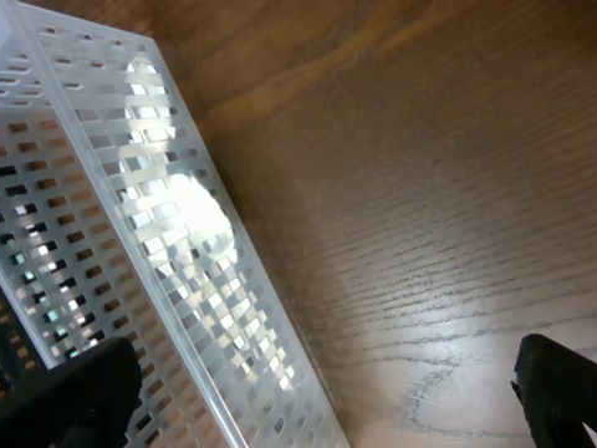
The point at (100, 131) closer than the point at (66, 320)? yes
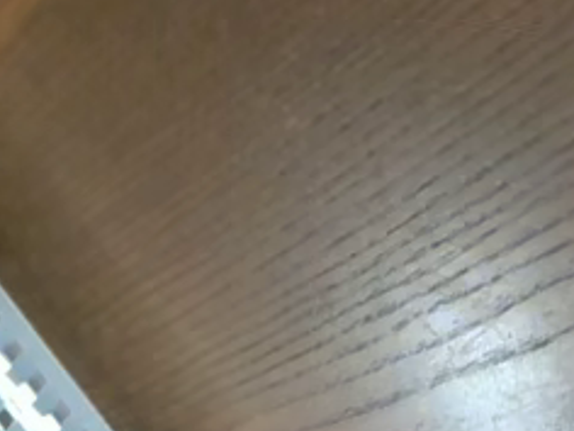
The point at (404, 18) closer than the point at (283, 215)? yes
